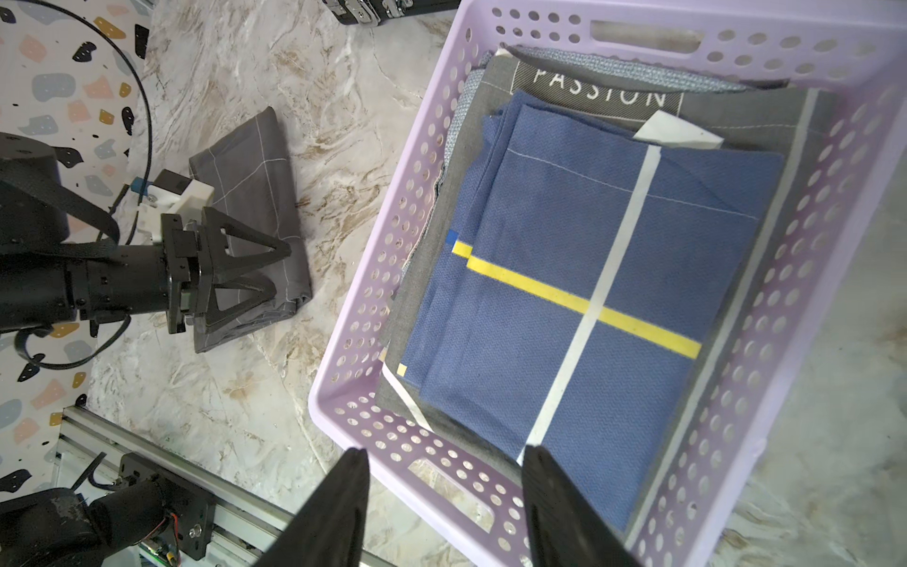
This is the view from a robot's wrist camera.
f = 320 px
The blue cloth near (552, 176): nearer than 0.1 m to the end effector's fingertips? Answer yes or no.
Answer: no
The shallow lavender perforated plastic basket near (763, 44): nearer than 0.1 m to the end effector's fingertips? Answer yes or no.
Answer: no
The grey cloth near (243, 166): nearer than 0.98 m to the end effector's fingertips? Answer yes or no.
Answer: yes
